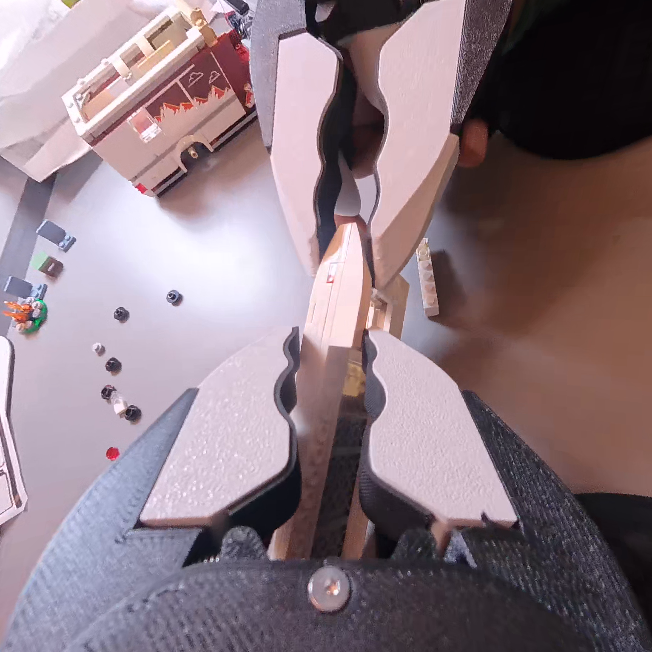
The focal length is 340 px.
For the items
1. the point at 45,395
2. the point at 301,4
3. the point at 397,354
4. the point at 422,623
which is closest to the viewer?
the point at 422,623

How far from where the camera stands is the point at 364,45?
0.485 feet

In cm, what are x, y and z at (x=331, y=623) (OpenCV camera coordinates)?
(0.1, 4.0, 4.3)

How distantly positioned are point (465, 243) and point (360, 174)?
2.97 inches

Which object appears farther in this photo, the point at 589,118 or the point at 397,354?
the point at 589,118

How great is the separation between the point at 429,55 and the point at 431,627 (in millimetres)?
150

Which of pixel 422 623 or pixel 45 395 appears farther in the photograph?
pixel 45 395

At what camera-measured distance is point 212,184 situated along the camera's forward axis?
302 millimetres

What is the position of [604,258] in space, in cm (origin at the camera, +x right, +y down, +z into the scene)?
(14.7, -3.4, 18.1)

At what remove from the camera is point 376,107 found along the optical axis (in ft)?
0.543

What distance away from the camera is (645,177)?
0.627 feet

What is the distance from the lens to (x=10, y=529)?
23.2 cm

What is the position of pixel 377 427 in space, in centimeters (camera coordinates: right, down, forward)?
(1.2, 2.5, 8.0)

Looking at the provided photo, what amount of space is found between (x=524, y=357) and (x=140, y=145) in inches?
12.26

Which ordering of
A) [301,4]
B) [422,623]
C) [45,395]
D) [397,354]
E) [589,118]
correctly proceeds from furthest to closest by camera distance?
[45,395], [589,118], [301,4], [397,354], [422,623]

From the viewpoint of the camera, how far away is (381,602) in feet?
0.148

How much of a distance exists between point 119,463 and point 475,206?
224 mm

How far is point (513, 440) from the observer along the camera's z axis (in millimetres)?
76

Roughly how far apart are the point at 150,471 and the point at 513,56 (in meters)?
0.292

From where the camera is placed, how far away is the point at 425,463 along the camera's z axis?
0.232ft

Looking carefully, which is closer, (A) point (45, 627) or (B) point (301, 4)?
(A) point (45, 627)

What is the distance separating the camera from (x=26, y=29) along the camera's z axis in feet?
1.061

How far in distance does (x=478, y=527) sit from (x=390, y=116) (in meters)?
0.126
